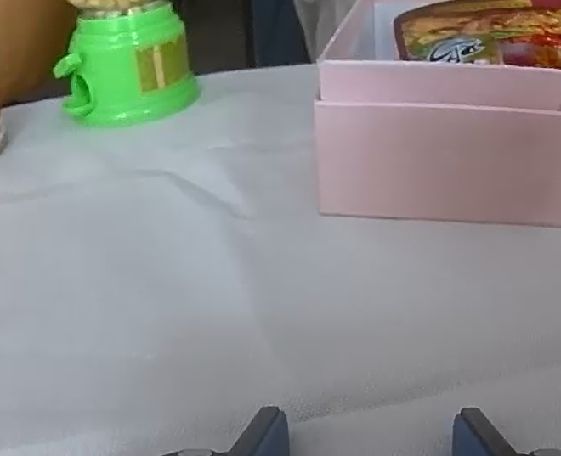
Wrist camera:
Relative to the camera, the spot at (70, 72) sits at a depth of 0.370 m.
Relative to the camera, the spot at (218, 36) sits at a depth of 2.477 m.
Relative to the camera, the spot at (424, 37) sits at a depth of 0.290 m.
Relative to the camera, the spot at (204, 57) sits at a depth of 2.332 m.
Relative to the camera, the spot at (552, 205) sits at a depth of 0.236 m.
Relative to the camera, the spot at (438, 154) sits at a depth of 0.238 m.
